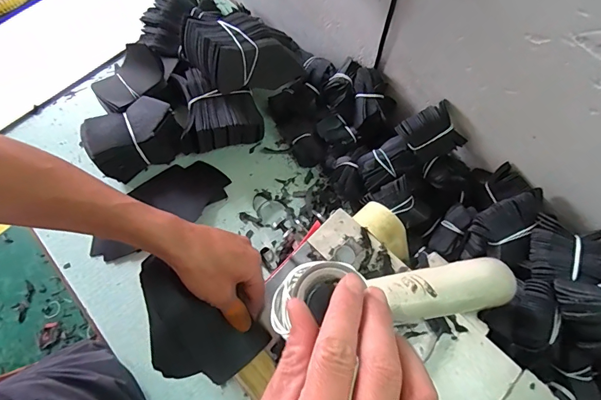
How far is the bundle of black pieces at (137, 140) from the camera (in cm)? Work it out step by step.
Endpoints: (90, 159), (175, 119)
Real size ≈ 15.2 cm
Size in pixels = √((175 - 90)² + (159 - 119)²) = 94 px
Focal length ≈ 390 px
Depth = focal length · real size / size in pixels = 390 · 15.2 / 94 = 63.1 cm
